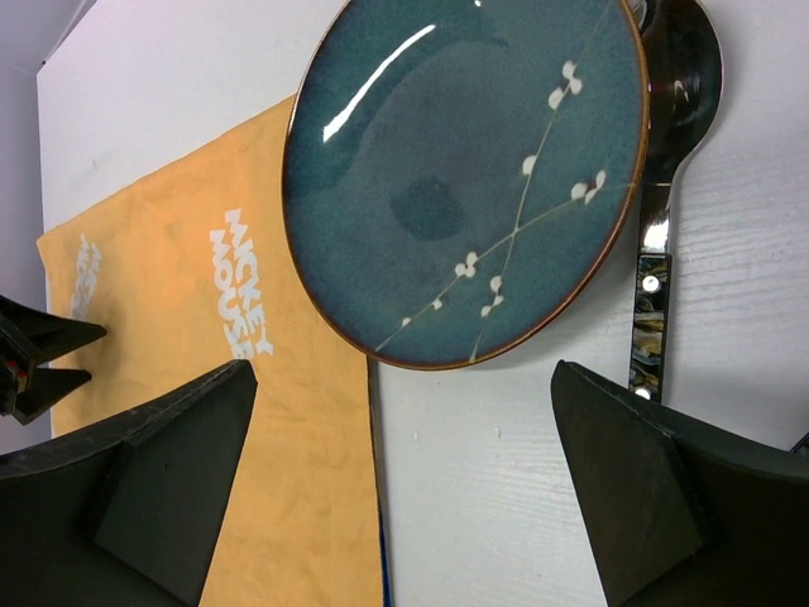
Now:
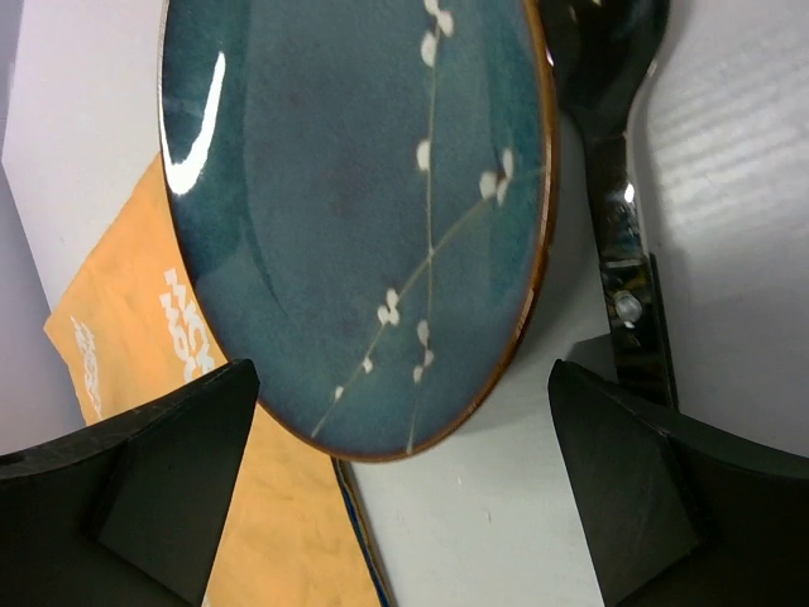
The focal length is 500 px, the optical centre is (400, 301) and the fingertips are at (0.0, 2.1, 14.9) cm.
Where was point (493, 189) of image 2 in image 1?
[582, 194]
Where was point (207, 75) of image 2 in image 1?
[356, 66]
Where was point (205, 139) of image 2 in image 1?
[334, 112]
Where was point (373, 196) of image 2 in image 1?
[476, 184]
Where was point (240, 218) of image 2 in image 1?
[344, 177]
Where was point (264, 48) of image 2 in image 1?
[414, 60]
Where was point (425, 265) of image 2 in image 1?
[508, 238]
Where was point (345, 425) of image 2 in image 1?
[409, 344]
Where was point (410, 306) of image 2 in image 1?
[487, 265]
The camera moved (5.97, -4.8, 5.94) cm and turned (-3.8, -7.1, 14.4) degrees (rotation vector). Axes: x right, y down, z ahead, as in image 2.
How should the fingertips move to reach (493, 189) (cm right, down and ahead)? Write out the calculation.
In image 1: (582, 194)
Lens distortion: small
Without the rotation = (582, 194) rotated by (3.8, 7.1, -14.4) degrees = (620, 99)
Disparity in x = 620 − 493 = 127 px
Pixels from centre = 620 − 400 = 220 px
Depth = (focal length × move right − pixels from centre × move ahead) ÷ disparity = (500 × 5.97 − 220 × 5.94) ÷ 127 = (2985 − 1306.8) ÷ 127 = 1678.2 ÷ 127 = 13.2 cm
Right of the camera = (x − centre x) × depth ÷ focal length = (493 − 400) × 13.2 ÷ 500 = 2.5 cm
Down from the camera = (y − centre y) × depth ÷ focal length = (189 − 301) × 13.2 ÷ 500 = -3.0 cm
Offset = (right, down, depth) − fingertips = (2.5, -3.0, 13.2) − (0.0, 2.1, 14.9) = (2.5, -5.1, -1.7) cm
Is that point where the fingertips would close? no
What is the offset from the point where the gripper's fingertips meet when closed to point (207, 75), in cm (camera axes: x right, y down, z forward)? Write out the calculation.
In image 1: (356, 66)
Lens distortion: small
Without the rotation = (356, 66) rotated by (3.8, 7.1, -14.4) degrees = (354, 38)
Disparity in x = 354 − 207 = 147 px
Pixels from centre = 354 − 400 = -46 px
Depth = (focal length × move right − pixels from centre × move ahead) ÷ disparity = (500 × 5.97 − (-46) × 5.94) ÷ 147 = (2985 − (-273.24)) ÷ 147 = 3258.24 ÷ 147 = 22.2 cm
Right of the camera = (x − centre x) × depth ÷ focal length = (207 − 400) × 22.2 ÷ 500 = -8.6 cm
Down from the camera = (y − centre y) × depth ÷ focal length = (75 − 301) × 22.2 ÷ 500 = -10.0 cm
Offset = (right, down, depth) − fingertips = (-8.6, -10.0, 22.2) − (0.0, 2.1, 14.9) = (-8.6, -12.1, 7.3) cm
Is that point where the fingertips would close? no
